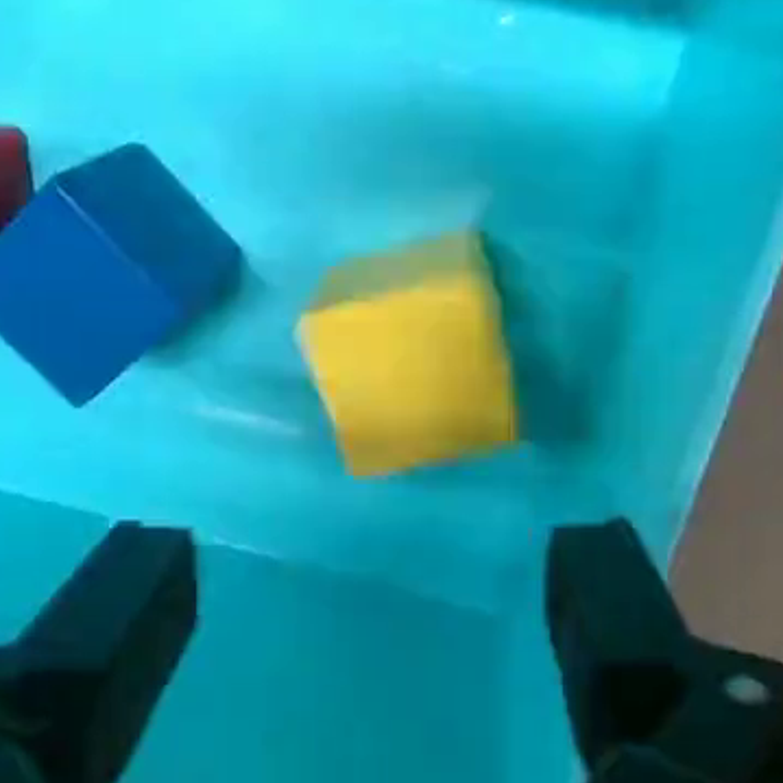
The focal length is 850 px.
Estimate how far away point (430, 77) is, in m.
0.244
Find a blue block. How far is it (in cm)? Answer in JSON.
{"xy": [110, 260], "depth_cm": 22.2}
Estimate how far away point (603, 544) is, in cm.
12.9
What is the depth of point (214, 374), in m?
0.286
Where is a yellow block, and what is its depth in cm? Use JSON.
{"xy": [402, 326], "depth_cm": 20.9}
